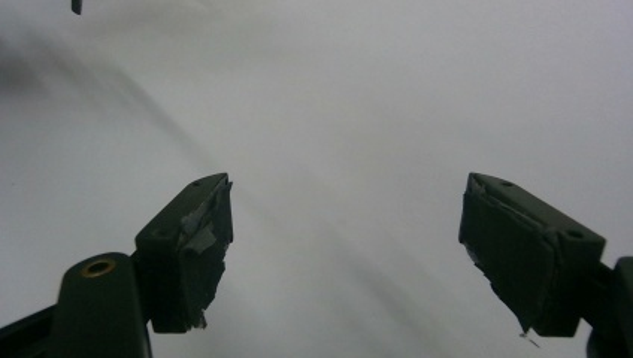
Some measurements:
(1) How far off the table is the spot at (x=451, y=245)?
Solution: 0.0 centimeters
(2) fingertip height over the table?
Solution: 6.3 centimeters
